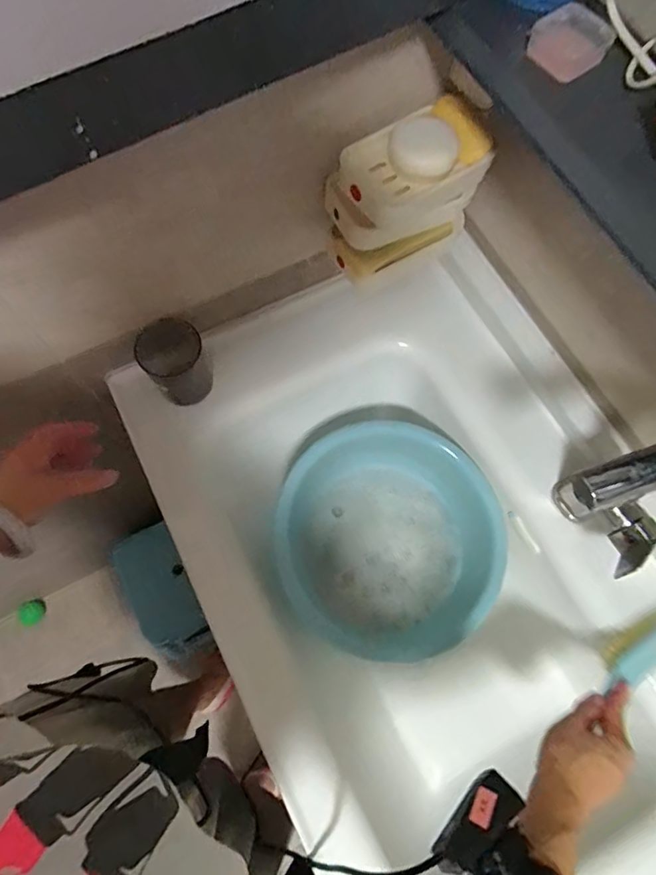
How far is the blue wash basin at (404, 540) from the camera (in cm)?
65.5
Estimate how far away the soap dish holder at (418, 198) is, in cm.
53.9
